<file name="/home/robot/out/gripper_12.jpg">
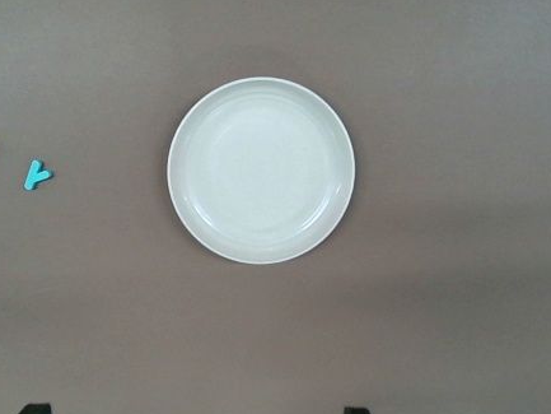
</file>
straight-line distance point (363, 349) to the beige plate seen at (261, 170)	25cm
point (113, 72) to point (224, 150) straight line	14cm
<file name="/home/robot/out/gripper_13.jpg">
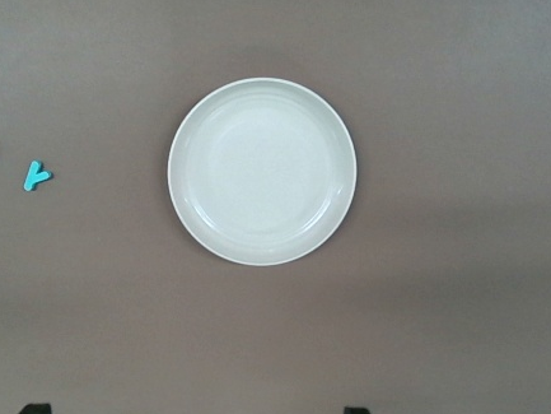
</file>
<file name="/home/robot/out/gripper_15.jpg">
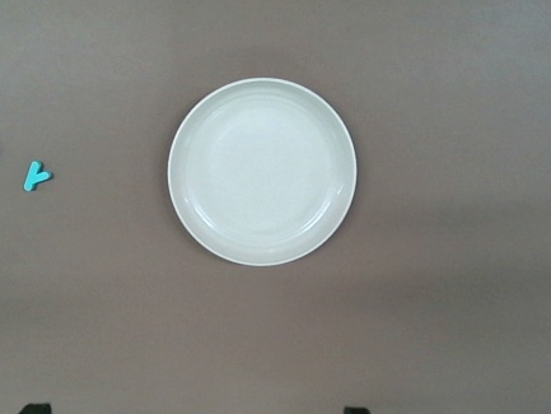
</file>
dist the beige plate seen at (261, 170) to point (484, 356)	36cm
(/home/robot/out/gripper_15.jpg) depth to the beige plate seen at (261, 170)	54cm
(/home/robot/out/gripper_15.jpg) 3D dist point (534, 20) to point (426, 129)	15cm
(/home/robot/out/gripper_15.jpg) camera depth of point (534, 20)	53cm
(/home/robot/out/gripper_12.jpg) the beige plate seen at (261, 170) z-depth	55cm
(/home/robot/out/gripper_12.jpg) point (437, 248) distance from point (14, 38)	52cm
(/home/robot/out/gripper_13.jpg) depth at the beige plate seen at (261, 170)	54cm
